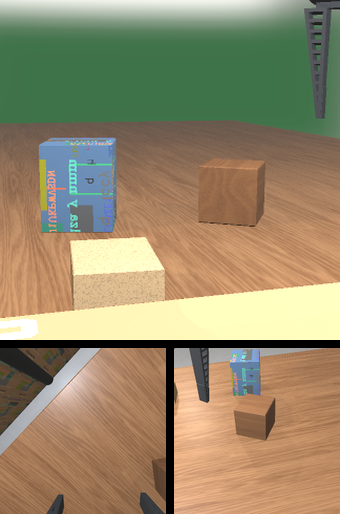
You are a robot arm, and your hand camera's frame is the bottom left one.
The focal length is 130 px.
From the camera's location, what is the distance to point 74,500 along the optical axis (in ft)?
0.895

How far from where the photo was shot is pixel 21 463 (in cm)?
26.5

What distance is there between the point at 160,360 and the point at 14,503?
38.3cm

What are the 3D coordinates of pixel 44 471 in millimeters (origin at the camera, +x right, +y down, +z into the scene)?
(-73, 80, 265)

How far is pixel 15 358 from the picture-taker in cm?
48.7

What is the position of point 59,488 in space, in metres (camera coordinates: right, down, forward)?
(-0.045, 0.115, 0.270)

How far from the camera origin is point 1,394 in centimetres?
62.1

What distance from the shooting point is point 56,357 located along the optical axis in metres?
0.738

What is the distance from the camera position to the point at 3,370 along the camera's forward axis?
515 millimetres

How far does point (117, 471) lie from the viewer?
258 mm

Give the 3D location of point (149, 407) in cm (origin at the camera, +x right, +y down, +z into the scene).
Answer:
(12.1, -4.1, 23.5)

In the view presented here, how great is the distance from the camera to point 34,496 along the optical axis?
275mm

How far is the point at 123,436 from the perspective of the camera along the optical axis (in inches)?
9.69
